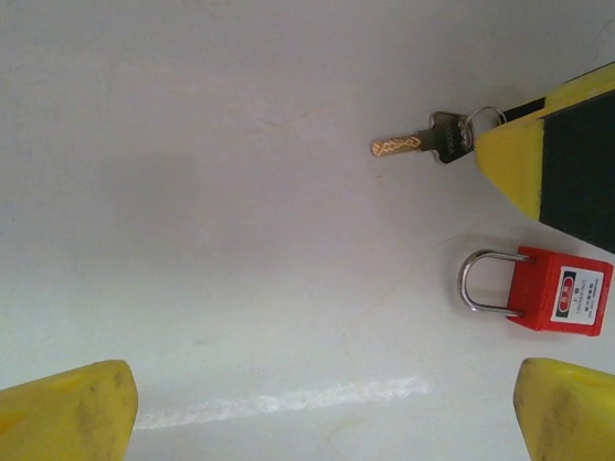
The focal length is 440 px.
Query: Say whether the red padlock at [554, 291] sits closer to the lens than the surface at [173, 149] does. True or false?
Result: false
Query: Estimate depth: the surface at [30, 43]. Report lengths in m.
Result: roughly 0.142 m
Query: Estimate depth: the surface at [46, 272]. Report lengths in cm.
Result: roughly 15.1 cm
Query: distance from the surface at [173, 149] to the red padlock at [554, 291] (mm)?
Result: roughly 182 mm
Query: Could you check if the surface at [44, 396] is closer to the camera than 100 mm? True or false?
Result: true
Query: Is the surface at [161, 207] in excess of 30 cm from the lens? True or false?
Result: false
